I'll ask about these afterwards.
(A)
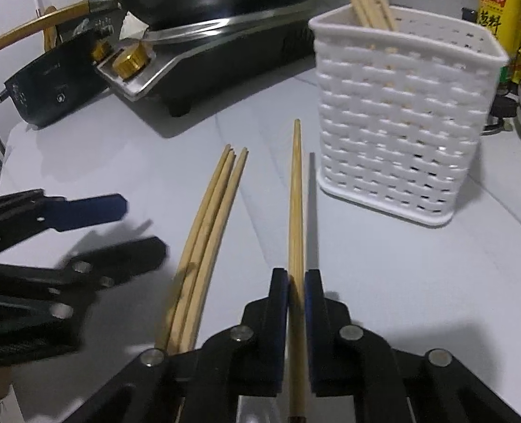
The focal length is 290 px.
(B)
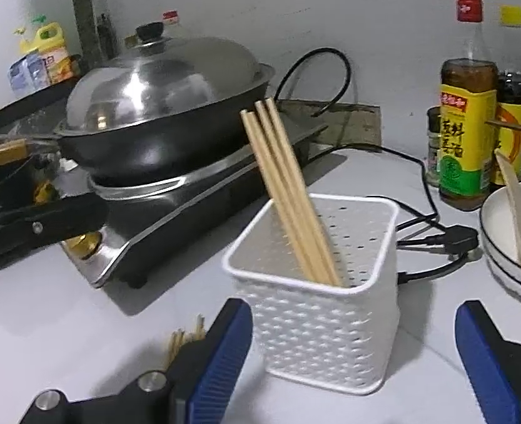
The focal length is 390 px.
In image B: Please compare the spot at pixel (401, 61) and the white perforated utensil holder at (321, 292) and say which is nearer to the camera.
The white perforated utensil holder at (321, 292).

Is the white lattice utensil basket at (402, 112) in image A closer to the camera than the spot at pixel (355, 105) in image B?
Yes.

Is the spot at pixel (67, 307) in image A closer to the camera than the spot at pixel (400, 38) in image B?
Yes.

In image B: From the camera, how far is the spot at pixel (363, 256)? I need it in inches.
11.9 in.

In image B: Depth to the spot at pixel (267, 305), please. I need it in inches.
9.7 in.

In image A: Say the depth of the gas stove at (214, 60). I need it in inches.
10.8 in.

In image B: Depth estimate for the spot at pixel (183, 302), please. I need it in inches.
15.7 in.

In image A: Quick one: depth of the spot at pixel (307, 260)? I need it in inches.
6.6 in.

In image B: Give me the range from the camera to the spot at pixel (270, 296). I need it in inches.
9.4 in.

